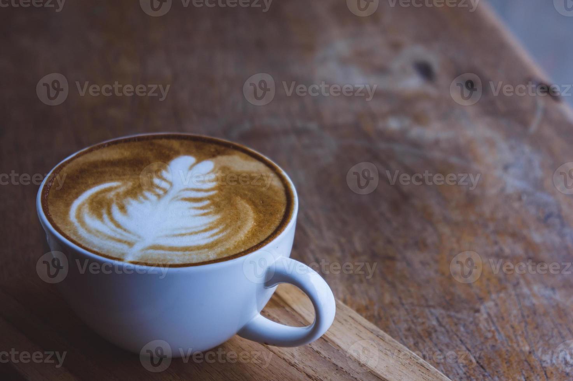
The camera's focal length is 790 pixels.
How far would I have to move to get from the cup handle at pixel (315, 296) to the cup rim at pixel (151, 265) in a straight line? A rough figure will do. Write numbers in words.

six centimetres

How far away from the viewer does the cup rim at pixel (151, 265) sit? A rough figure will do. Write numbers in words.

twenty-nine centimetres

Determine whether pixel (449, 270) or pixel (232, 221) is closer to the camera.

pixel (232, 221)

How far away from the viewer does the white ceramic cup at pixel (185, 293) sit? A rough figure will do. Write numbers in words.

twenty-nine centimetres

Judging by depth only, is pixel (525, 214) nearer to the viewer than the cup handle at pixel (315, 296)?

no

